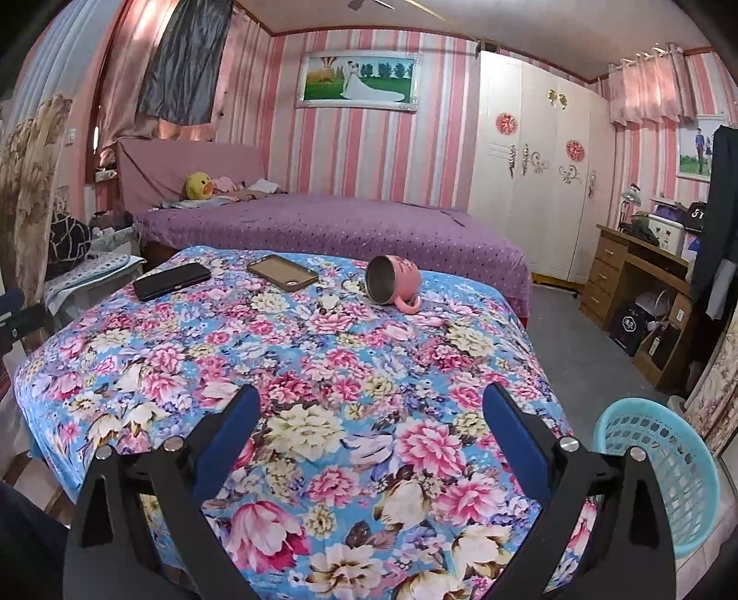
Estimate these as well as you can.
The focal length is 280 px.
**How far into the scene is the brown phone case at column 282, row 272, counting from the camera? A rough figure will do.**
51 centimeters.

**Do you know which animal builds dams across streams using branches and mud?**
Beavers build dams across streams using branches and mud.

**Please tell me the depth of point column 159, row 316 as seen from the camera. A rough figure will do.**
33 centimeters.

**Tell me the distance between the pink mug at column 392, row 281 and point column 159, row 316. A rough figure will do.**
36 centimeters.

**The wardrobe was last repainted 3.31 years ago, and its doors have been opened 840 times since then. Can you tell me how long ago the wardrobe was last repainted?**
3.31 years ago

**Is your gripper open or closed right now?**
It is open

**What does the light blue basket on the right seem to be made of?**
Plastic

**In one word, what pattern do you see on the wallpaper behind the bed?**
Striped

